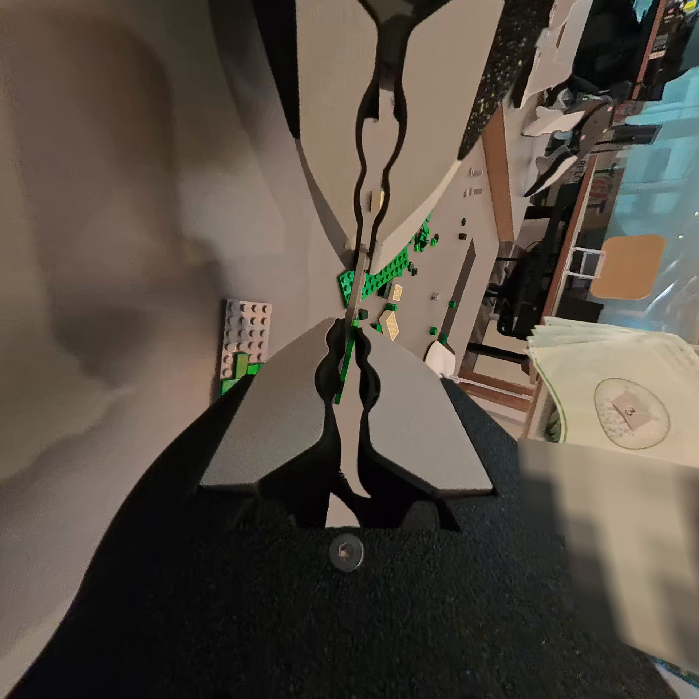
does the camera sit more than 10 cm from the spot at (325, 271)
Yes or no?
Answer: yes
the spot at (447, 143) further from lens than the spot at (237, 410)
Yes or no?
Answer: yes
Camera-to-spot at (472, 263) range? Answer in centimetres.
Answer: Somewhere near 52.7 cm.
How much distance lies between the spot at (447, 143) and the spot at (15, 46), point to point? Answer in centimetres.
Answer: That's roughly 14.5 cm.
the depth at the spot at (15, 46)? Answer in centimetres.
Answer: Somewhere near 9.4 cm.
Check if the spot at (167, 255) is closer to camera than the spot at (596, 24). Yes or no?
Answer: yes
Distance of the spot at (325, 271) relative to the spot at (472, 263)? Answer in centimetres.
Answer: It's about 39.1 cm.
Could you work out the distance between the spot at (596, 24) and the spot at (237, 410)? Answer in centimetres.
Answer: About 389.2 cm apart.
